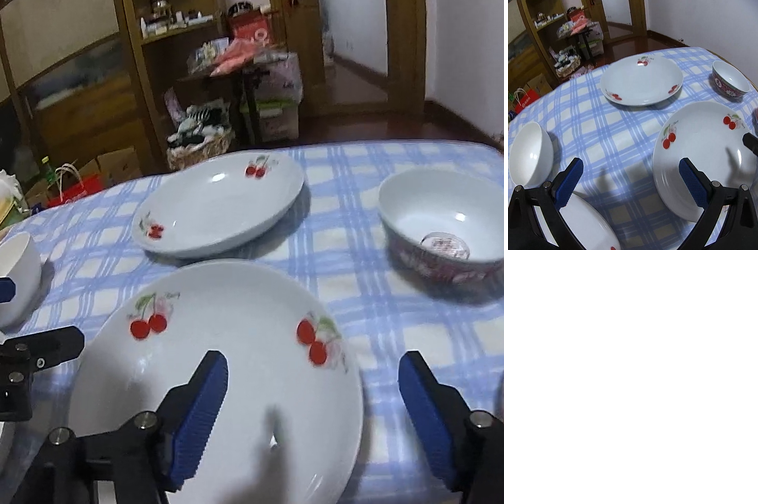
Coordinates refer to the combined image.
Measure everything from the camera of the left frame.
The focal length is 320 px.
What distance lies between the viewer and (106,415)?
17.7cm

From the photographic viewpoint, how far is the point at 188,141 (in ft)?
4.095

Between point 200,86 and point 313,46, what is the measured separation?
2.316 ft

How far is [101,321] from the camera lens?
0.240 m

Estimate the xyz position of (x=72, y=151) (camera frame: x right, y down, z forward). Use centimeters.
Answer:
(-93.0, -50.7, 137.8)

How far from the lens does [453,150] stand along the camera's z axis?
1.126ft

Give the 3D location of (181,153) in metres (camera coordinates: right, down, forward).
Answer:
(-0.294, -0.394, 1.227)

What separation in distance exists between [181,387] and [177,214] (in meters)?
0.289

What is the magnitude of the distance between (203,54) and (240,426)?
135.5cm

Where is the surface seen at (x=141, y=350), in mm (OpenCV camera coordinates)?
(-81, 68, 212)

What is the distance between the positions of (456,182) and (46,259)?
48.6 centimetres

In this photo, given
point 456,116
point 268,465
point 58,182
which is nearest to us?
point 268,465

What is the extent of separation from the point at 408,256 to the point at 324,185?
16.1 cm

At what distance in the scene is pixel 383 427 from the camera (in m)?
0.138

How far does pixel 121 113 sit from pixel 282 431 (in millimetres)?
1467

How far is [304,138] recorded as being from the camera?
5.231 ft

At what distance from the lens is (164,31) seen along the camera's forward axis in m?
1.027

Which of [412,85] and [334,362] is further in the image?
[412,85]

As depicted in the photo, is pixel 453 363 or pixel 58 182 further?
pixel 58 182

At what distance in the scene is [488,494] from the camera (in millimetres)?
36

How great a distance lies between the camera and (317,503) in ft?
0.353

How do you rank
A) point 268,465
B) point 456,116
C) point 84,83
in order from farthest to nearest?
point 456,116 > point 84,83 > point 268,465

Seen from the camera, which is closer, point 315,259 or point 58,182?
point 315,259
